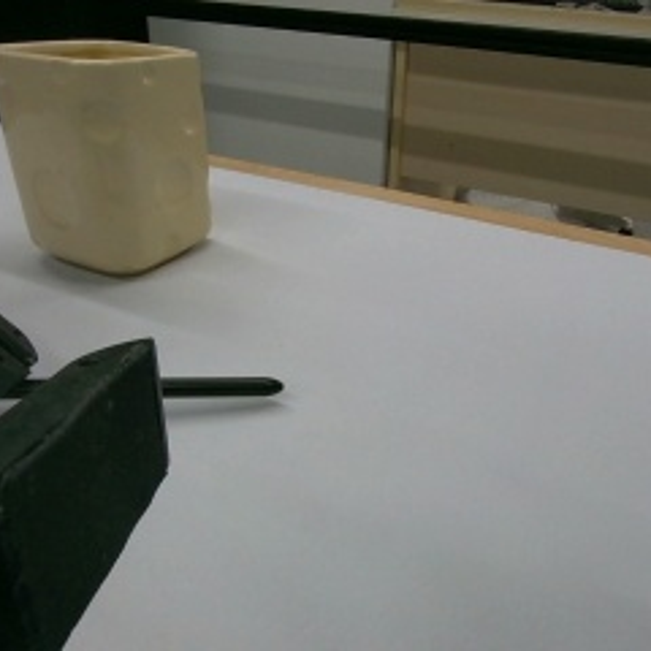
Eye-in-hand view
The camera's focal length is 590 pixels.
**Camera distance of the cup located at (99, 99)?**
0.266 meters

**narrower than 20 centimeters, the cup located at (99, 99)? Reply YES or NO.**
YES

